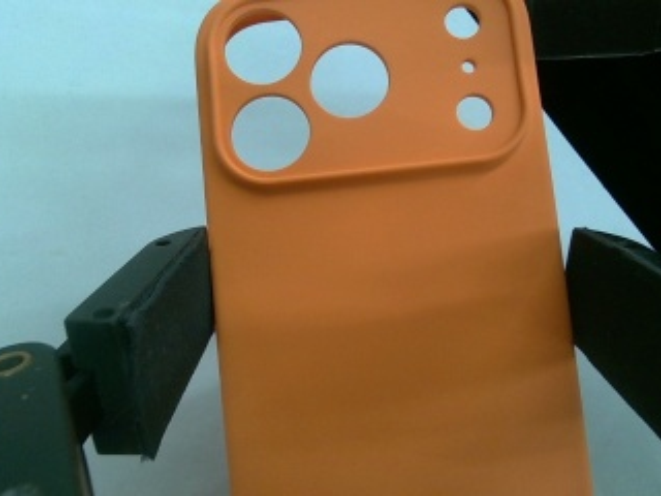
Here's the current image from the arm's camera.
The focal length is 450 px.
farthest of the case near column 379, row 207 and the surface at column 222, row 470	The surface at column 222, row 470
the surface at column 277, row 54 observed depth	277 millimeters
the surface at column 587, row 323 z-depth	81 millimeters
